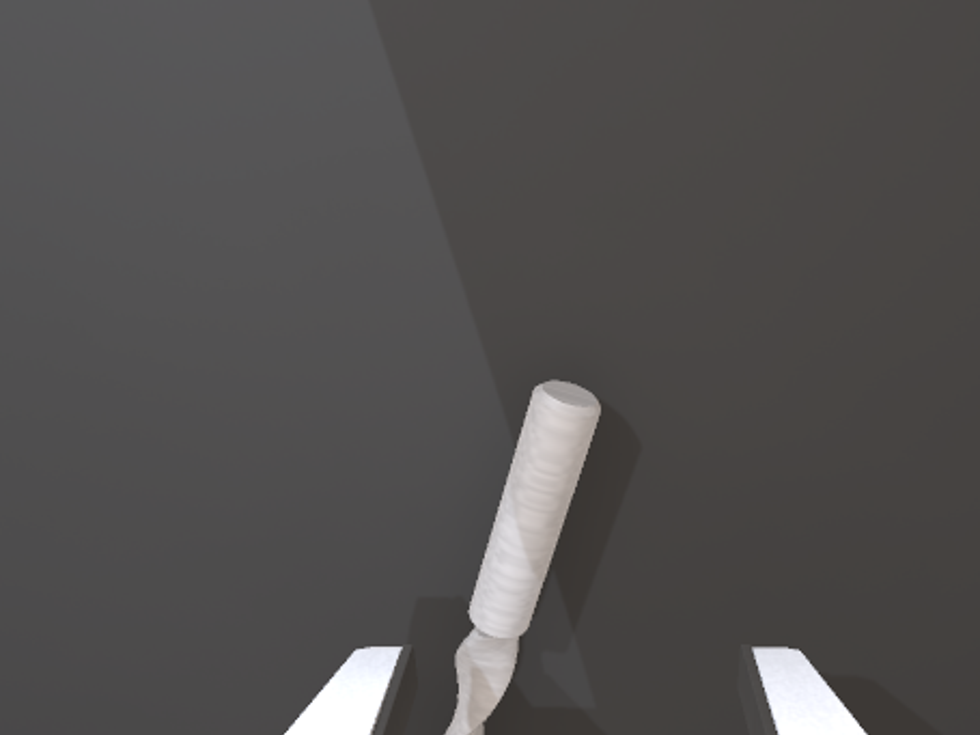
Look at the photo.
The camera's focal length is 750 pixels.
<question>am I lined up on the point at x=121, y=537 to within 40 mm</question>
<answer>No</answer>
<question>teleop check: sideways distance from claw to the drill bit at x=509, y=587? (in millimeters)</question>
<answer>Left 11 mm</answer>
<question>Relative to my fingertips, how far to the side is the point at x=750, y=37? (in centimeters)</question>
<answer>Right 2.3 cm</answer>
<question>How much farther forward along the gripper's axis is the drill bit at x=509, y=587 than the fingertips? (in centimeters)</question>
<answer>1.0 cm</answer>
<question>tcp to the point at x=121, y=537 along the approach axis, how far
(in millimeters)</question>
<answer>24 mm</answer>
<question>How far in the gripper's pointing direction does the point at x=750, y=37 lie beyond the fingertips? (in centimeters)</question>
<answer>1.9 cm</answer>
